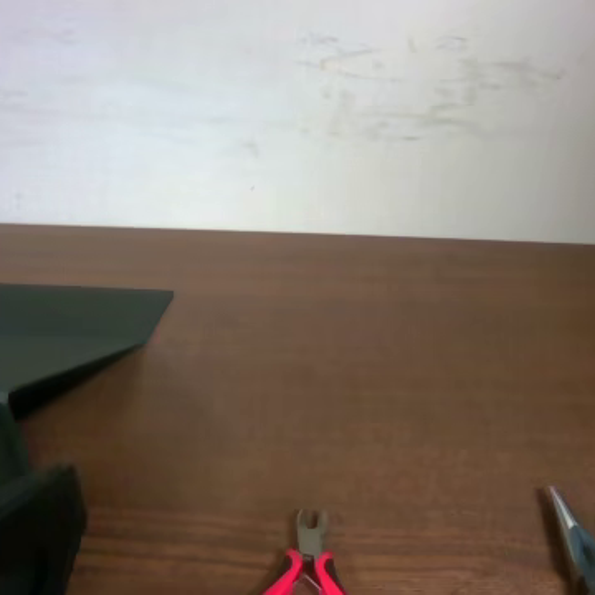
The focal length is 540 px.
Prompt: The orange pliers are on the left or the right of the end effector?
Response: Should be left.

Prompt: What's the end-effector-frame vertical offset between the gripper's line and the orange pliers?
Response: 15.3 centimetres down.

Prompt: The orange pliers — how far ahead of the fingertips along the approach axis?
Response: The orange pliers: 10.9 centimetres.

